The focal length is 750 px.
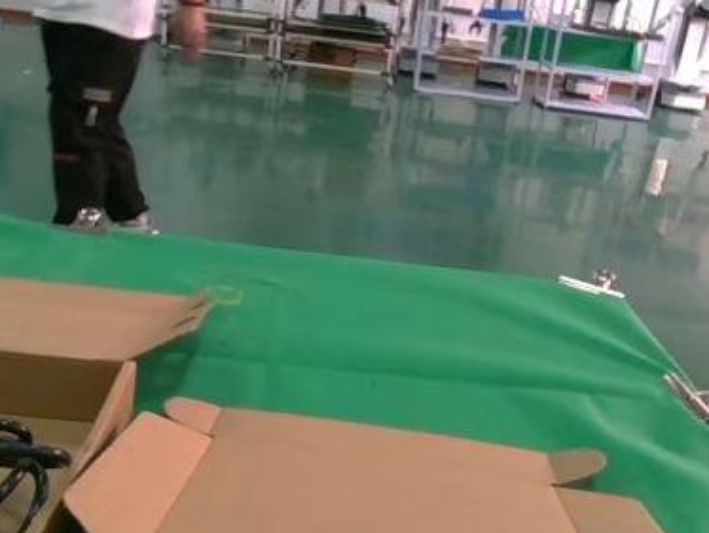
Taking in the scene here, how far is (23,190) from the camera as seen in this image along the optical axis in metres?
3.138

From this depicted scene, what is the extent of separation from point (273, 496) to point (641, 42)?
6.191 m

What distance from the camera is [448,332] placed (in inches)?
28.43

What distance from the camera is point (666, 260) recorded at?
3498 millimetres

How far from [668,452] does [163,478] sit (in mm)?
375

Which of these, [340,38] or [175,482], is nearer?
[175,482]

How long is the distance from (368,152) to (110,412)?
4.209 meters

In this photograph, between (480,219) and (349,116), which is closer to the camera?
(480,219)

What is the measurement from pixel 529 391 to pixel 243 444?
261mm

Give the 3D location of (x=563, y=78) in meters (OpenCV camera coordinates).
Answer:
(1.784, -1.607, 6.381)

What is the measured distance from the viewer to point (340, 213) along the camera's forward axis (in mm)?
3542

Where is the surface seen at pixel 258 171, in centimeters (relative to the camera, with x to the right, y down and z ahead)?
(-51.9, -51.3, 398.8)

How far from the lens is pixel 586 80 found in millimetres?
6392

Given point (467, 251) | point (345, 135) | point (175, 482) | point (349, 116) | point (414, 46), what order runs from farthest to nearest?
point (414, 46)
point (349, 116)
point (345, 135)
point (467, 251)
point (175, 482)

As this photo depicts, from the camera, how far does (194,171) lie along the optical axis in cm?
383.9

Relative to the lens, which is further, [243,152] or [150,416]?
[243,152]

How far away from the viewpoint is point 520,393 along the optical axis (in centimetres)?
62.7

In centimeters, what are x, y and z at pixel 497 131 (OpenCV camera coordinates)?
(104.5, -99.1, 548.4)

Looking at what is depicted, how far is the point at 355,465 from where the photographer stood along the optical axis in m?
0.481

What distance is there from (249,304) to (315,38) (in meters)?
5.969

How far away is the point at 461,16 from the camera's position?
19.887 ft

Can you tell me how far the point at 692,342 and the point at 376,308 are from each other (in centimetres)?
235.7

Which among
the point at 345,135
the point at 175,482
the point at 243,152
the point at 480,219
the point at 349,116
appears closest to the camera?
the point at 175,482
